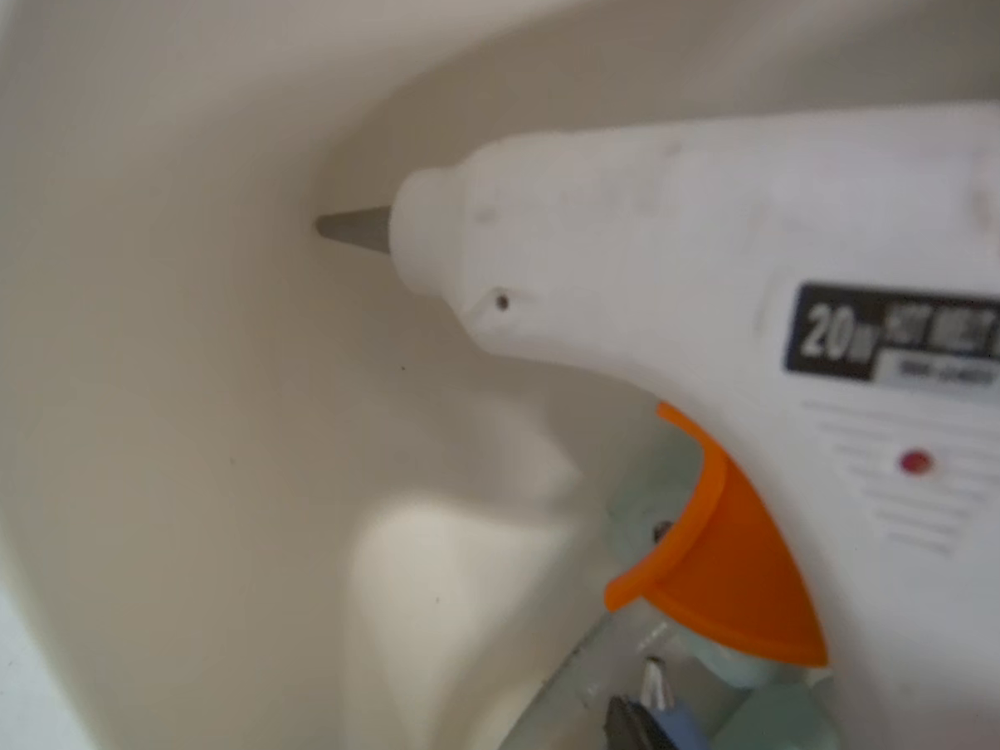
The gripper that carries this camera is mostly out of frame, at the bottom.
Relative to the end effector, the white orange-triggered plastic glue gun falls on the right.
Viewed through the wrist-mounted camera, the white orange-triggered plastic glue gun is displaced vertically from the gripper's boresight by 0.07 meters up.
